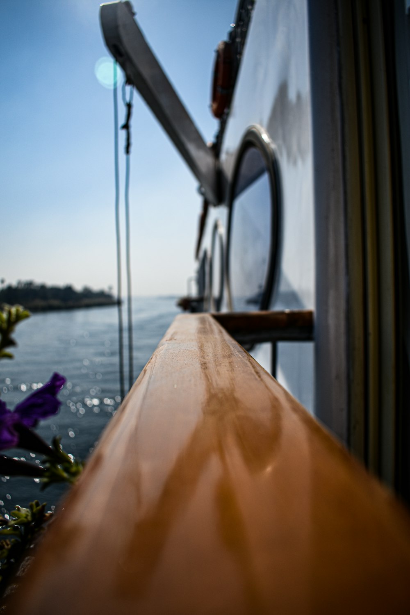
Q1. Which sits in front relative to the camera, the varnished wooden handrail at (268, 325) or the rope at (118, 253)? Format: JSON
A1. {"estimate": "varnished wooden handrail"}

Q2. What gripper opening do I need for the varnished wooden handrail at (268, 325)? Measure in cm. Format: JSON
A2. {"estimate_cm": 9}

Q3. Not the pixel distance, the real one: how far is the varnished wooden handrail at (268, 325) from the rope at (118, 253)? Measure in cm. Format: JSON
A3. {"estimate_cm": 121}

